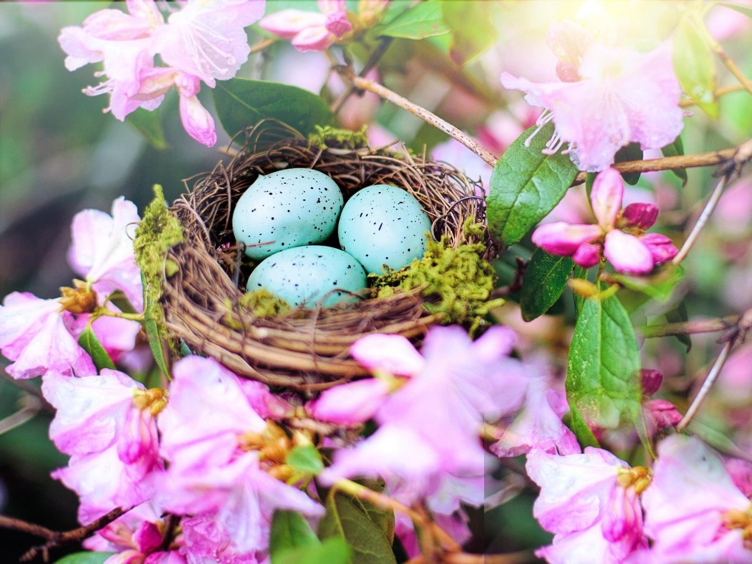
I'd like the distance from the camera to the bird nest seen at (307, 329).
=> About 0.191 metres.
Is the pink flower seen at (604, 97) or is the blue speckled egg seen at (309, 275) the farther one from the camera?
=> It would be the blue speckled egg.
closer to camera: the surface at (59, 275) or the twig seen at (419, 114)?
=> I'd say the twig seen at (419, 114).
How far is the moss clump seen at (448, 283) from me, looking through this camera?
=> It's 0.195 metres away.
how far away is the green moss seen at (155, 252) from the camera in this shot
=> Close to 0.202 metres.
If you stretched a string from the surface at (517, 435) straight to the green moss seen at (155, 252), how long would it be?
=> The distance is about 0.097 metres.
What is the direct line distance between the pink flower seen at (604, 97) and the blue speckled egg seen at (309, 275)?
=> The distance is about 0.086 metres.
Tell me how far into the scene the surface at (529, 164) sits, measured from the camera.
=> The depth is 0.192 metres.
